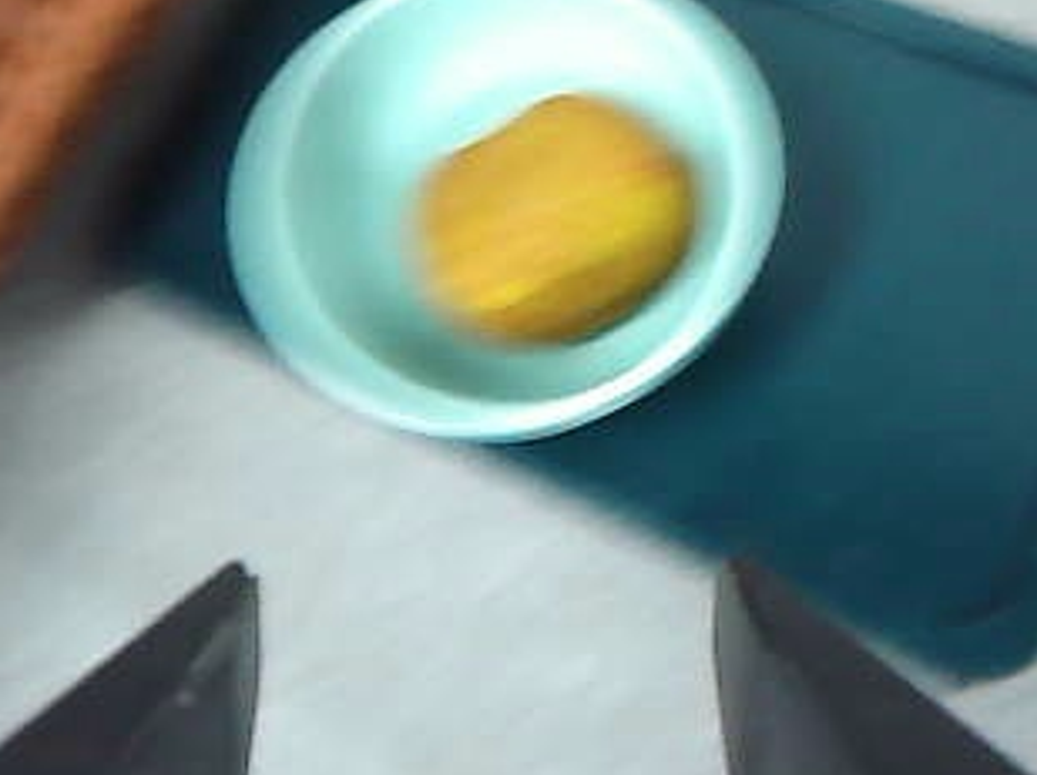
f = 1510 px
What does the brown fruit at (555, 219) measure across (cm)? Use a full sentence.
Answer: Edge to edge, the brown fruit at (555, 219) spans 6.8 cm.
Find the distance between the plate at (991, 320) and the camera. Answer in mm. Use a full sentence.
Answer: The plate at (991, 320) has a depth from the camera of 373 mm.
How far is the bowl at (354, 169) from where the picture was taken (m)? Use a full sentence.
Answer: The camera sees the bowl at (354, 169) at a depth of 0.384 m.
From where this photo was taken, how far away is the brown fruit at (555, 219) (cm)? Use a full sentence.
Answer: The brown fruit at (555, 219) is at a depth of 35.2 cm.
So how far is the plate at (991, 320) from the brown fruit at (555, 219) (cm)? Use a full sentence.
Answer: The distance of the plate at (991, 320) from the brown fruit at (555, 219) is about 11.3 cm.
